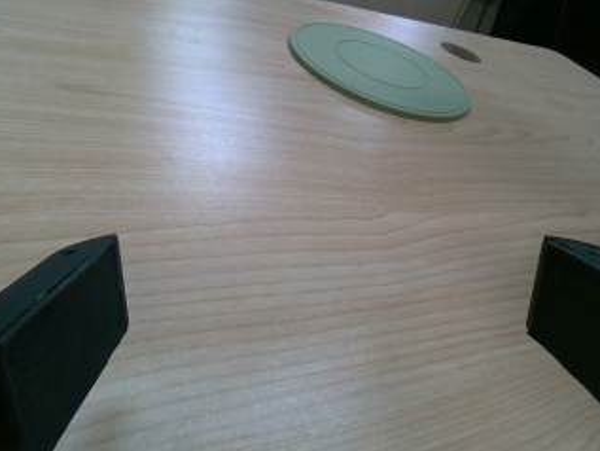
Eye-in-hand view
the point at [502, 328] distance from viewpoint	17.3 cm.
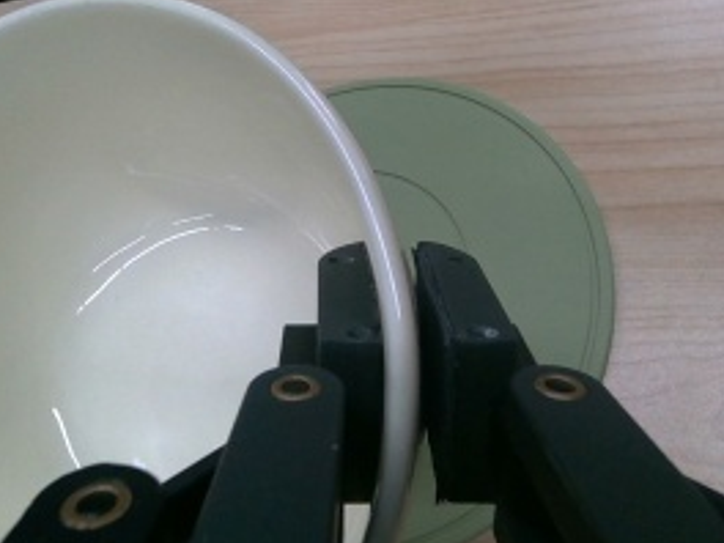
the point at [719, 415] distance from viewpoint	14.4 cm.
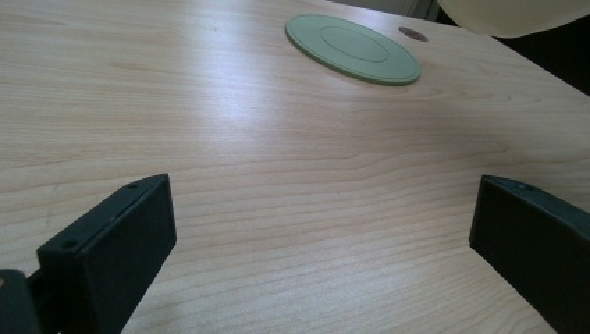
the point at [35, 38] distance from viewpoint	20.0 cm.
